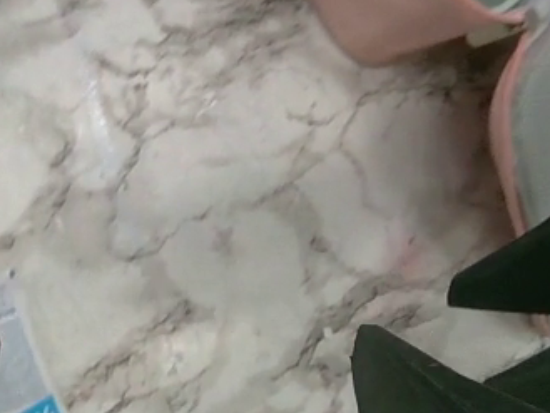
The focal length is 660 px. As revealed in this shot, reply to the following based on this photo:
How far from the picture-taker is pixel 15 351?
0.267 m

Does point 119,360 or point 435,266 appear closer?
point 119,360

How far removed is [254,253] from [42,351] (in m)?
0.123

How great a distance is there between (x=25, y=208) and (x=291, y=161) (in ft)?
0.487

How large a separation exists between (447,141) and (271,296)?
0.161m

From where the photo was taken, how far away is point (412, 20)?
349 millimetres

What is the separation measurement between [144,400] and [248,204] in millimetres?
116

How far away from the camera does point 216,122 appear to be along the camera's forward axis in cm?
34.7

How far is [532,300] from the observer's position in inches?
10.91

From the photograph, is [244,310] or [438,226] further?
[438,226]

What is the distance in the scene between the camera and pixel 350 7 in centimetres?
36.3

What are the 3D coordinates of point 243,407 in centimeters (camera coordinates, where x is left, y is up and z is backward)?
(1.7, -10.7, -34.4)

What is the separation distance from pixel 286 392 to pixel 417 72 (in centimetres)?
21.1

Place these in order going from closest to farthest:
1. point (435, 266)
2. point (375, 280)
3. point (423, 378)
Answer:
1. point (423, 378)
2. point (375, 280)
3. point (435, 266)

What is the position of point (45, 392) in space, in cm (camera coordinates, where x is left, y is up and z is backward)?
(10.0, -8.1, -27.2)

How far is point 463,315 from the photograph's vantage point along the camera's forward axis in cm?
43.4

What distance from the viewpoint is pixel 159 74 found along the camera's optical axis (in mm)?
331

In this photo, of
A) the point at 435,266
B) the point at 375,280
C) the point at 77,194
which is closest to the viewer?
the point at 77,194

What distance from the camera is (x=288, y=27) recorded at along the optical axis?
37.5 centimetres

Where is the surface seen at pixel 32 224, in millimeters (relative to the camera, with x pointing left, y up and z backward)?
(112, -8, -292)

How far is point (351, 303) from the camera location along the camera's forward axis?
0.387 meters

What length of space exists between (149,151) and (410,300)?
7.42 inches

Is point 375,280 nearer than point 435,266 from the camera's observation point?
Yes
